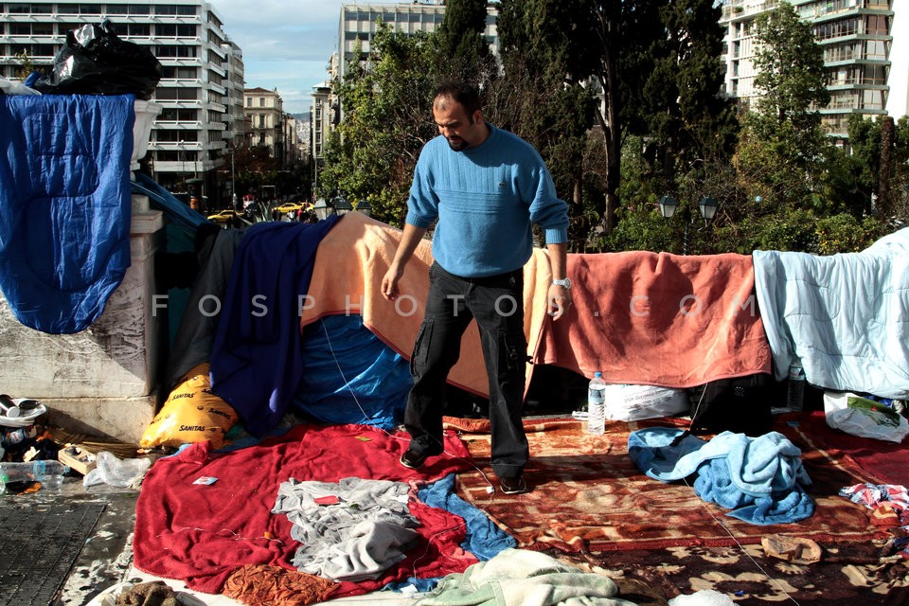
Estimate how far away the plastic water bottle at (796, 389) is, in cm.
541.4
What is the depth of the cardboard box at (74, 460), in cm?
426.6
